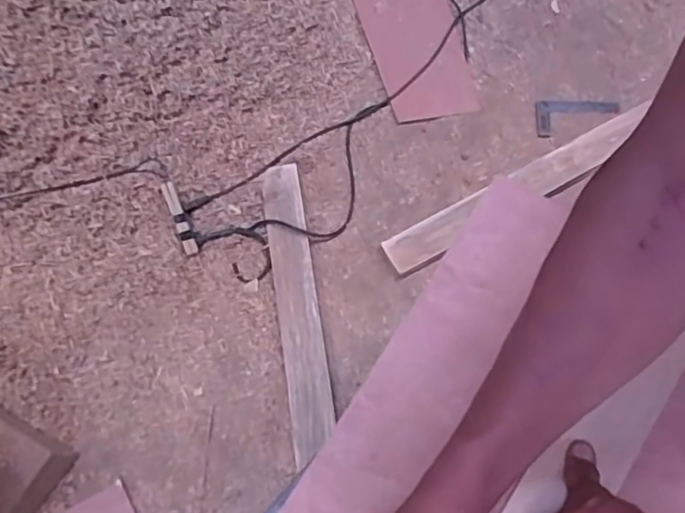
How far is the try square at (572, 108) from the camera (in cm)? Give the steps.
Edge pixels: (535, 111), (619, 111)
Actual size ~ 19.4 cm
Apparent size = 619 - 535 = 84 px
Focal length ~ 580 px
Distance from the camera = focal length * actual size / apparent size = 580 * 19.4 / 84 = 134.0 cm
